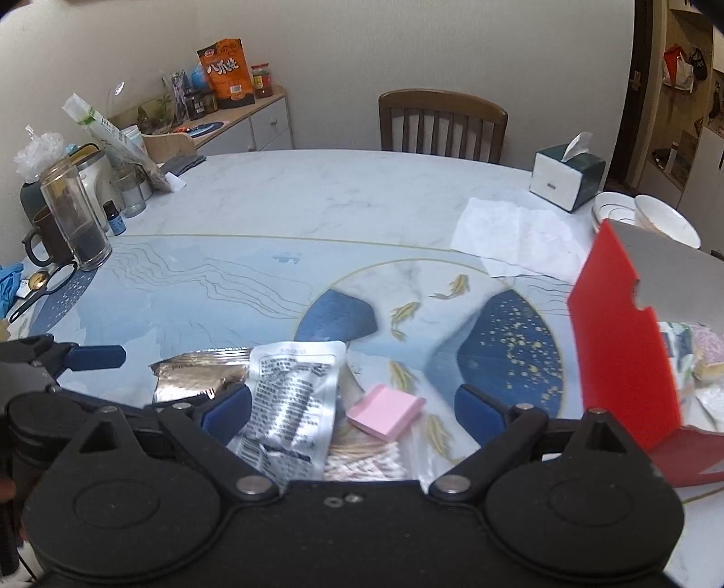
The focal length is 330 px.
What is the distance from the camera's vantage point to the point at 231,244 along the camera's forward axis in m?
0.412

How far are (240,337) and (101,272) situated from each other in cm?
30.0

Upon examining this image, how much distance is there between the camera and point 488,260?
0.363 m

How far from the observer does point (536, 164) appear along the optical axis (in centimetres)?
44.5

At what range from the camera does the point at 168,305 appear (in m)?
0.340

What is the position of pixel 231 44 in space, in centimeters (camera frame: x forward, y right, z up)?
(77.3, -39.4, 84.3)

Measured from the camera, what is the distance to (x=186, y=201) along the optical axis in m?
0.517

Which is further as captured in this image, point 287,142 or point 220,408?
point 287,142

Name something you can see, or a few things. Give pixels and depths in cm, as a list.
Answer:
- swabs (367, 457): 21.8 cm
- small bottle (113, 220): 44.8 cm
- paper sheet (512, 235): 38.9 cm
- tissue box (568, 174): 40.5 cm
- gold packet (199, 376): 22.2 cm
- pink block (387, 410): 23.1 cm

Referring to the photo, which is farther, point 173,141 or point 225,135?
point 225,135

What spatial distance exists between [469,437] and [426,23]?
3.923ft

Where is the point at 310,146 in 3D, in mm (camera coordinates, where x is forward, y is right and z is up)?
(1237, -176, 651)

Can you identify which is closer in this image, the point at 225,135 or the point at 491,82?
the point at 225,135

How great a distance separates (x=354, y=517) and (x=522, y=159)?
1.347 meters

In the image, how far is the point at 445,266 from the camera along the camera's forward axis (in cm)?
35.8

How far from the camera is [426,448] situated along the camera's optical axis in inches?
8.79

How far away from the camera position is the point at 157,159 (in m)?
0.683

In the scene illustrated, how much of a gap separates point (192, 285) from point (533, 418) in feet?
1.216
